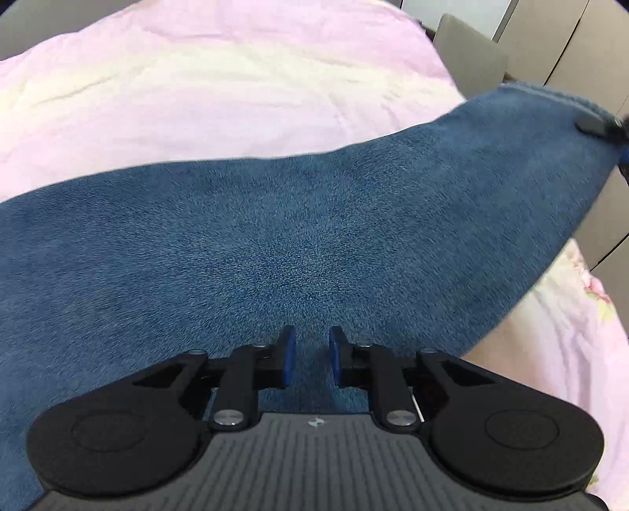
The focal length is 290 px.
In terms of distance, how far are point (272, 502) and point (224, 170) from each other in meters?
0.238

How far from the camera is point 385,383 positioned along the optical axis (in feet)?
0.263

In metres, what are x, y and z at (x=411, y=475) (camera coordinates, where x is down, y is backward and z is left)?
(0.041, -0.044, -0.019)

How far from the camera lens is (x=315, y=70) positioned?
0.463m

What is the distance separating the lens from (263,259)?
19.2 centimetres

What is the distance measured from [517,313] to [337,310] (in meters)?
0.206

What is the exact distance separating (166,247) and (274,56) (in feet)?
1.588

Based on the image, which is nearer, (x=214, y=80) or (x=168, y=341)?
(x=168, y=341)

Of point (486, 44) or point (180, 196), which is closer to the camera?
point (180, 196)

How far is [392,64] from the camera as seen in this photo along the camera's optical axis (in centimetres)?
60.3

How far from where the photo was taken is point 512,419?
52 mm

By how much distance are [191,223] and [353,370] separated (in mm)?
155

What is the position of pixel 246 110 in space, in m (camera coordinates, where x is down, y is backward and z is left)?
(-0.196, -0.329, 0.087)

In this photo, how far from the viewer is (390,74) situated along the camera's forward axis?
552 mm

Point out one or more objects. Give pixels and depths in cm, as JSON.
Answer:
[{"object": "pink bed cover", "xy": [197, 98], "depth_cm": 32.4}]

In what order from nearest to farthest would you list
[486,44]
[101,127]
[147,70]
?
1. [101,127]
2. [147,70]
3. [486,44]

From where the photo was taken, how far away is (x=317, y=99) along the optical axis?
1.287 ft

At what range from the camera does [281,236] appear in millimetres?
202
